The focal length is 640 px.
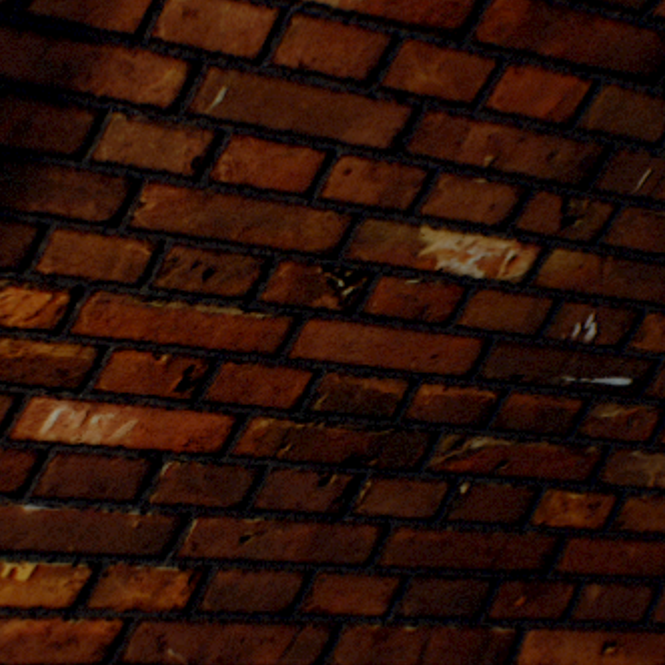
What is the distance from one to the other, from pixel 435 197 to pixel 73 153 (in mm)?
576

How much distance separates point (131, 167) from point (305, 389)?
444mm

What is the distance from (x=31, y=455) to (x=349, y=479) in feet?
1.72

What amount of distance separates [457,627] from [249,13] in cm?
105

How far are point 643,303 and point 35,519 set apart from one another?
113cm

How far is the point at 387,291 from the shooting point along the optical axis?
3.64ft

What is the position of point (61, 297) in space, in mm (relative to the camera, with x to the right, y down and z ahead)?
(-412, -53, 922)

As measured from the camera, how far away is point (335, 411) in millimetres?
1089

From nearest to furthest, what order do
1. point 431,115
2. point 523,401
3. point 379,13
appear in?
1. point 379,13
2. point 431,115
3. point 523,401

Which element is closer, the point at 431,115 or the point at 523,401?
the point at 431,115

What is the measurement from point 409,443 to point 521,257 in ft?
1.22

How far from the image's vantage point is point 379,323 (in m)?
1.11

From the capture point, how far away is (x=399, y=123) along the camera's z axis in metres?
1.07

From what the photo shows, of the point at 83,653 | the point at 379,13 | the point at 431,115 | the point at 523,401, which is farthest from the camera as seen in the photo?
the point at 523,401

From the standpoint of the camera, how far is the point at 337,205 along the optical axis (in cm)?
106

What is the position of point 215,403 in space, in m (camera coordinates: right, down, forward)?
(-0.19, 0.12, 1.01)

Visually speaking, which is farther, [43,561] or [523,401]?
[523,401]

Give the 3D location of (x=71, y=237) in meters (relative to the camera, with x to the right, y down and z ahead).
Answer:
(-0.39, -0.14, 0.92)

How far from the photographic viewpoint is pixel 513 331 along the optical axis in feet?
3.94

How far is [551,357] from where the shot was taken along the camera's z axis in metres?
1.23

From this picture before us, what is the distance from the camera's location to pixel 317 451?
3.53 ft

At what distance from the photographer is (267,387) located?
105 cm
